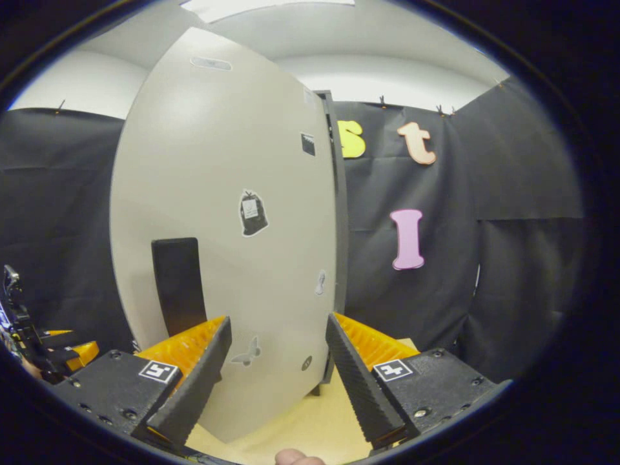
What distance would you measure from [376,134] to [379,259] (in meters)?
0.574

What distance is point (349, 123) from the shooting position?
75.3 cm

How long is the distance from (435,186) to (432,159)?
138 millimetres

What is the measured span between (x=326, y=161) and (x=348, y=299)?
624 mm

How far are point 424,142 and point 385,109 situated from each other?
238mm

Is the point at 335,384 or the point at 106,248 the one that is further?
the point at 106,248

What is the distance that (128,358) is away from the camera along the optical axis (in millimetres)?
49

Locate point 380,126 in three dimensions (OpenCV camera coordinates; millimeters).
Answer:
(323, -505, 738)

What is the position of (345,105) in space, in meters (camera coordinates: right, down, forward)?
(0.186, -0.636, 0.748)

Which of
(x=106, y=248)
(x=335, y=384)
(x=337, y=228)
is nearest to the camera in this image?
(x=337, y=228)

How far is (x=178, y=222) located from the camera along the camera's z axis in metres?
0.129

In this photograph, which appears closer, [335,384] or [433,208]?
[335,384]

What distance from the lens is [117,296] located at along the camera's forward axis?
569mm

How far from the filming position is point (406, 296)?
743 millimetres

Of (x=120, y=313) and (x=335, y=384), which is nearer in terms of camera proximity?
(x=335, y=384)

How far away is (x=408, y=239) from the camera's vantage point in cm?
73.9

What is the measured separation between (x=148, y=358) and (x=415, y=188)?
2.901 feet

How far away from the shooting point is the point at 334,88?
0.751 metres

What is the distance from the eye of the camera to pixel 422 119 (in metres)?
0.709

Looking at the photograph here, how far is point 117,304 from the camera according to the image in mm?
561

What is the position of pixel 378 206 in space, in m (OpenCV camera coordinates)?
(0.266, -0.110, 0.754)

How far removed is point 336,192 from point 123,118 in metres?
1.177

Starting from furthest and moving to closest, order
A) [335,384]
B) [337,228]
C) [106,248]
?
[106,248] > [335,384] > [337,228]
